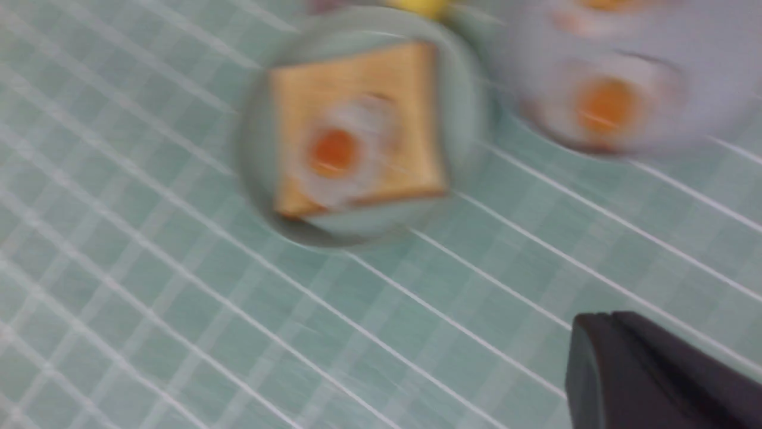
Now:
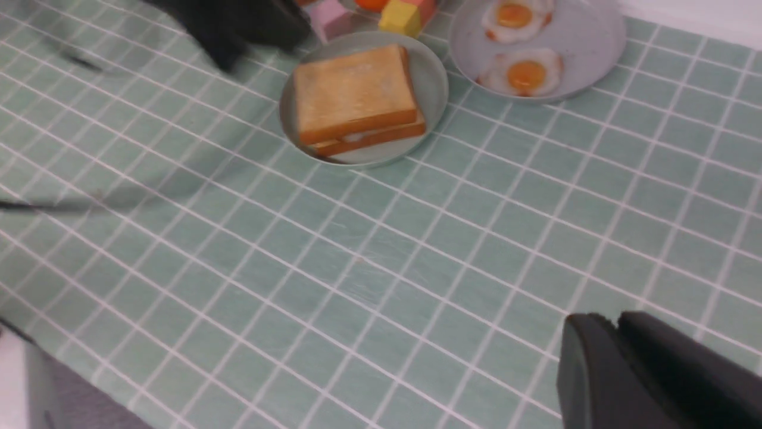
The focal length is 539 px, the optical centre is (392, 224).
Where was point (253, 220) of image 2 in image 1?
[196, 309]
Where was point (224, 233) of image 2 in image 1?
[160, 325]
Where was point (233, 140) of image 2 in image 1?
[170, 178]
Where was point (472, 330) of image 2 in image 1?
out of view
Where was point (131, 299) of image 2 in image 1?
[51, 409]
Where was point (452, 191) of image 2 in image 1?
[464, 292]
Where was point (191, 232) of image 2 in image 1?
[119, 318]
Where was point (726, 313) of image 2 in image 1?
out of view
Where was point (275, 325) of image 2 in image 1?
out of view
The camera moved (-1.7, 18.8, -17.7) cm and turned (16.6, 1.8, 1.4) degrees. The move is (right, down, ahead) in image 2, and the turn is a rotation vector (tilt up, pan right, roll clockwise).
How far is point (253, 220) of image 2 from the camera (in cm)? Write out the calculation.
In image 1: (196, 309)
Lens distortion: small
With the camera's turn undone = (196, 309) rotated by (-16.6, -1.8, -1.4) degrees = (161, 490)
Shift in y = 490 − 220 = 270 px
Pixels from centre = 490 − 224 = 266 px
Depth = (focal length × move down − pixels from centre × move ahead) ÷ shift = (539 × 18.8 − 266 × (-17.7)) ÷ 270 = (10133.2 − (-4708.2)) ÷ 270 = 14841.4 ÷ 270 = 55.0 cm
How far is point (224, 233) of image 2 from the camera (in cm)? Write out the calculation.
In image 1: (160, 325)
Lens distortion: small
With the camera's turn undone = (160, 325) rotated by (-16.6, -1.8, -1.4) degrees = (118, 511)
Shift in y = 511 − 233 = 278 px
Pixels from centre = 511 − 224 = 287 px
Depth = (focal length × move down − pixels from centre × move ahead) ÷ shift = (539 × 18.8 − 287 × (-17.7)) ÷ 278 = (10133.2 − (-5079.9)) ÷ 278 = 15213.1 ÷ 278 = 54.7 cm
